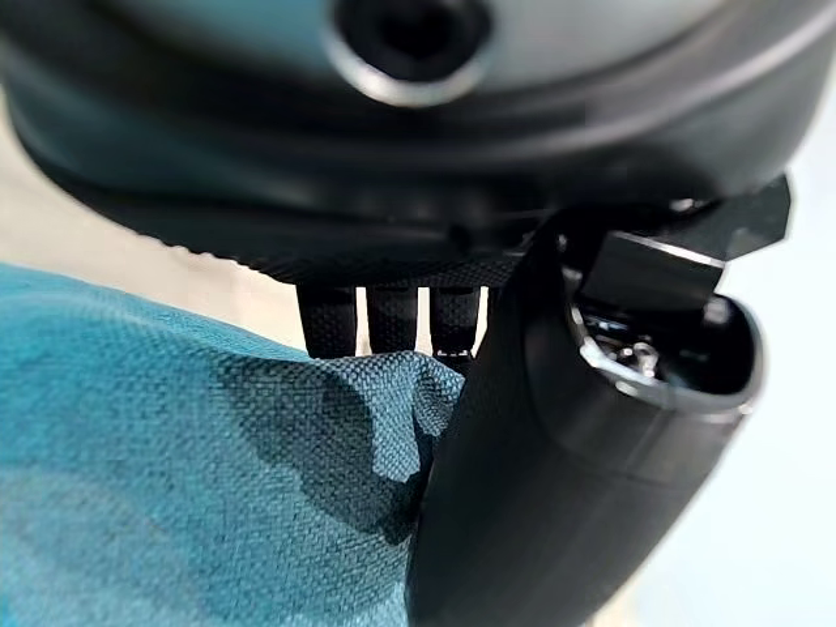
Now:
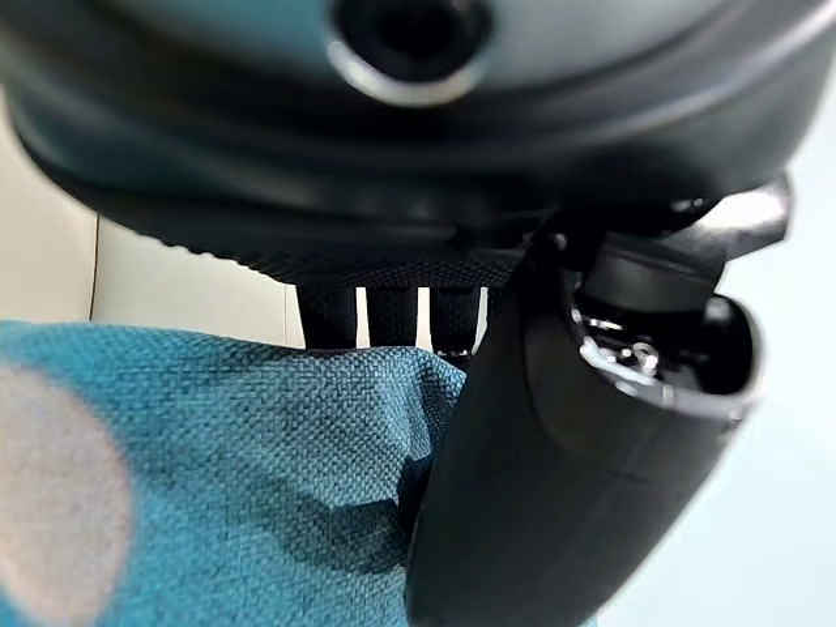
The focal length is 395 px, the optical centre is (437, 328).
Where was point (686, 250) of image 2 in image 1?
moved
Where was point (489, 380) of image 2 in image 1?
on the gripper
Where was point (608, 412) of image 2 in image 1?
on the gripper
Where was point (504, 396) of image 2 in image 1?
on the gripper
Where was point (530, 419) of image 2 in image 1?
on the gripper
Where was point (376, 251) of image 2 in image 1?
on the gripper
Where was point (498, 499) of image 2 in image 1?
on the gripper
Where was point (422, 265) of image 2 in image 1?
on the gripper
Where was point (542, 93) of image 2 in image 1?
on the gripper
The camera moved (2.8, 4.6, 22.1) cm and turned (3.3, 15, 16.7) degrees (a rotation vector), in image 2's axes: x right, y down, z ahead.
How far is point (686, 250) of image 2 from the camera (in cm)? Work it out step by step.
Same point in image 1: it moved, so can't triangulate
Depth by eye ~ 6.2 cm
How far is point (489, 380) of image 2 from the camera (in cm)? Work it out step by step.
Same point in image 1: it moves with the camera, so can't triangulate
Depth by eye ~ 7.7 cm
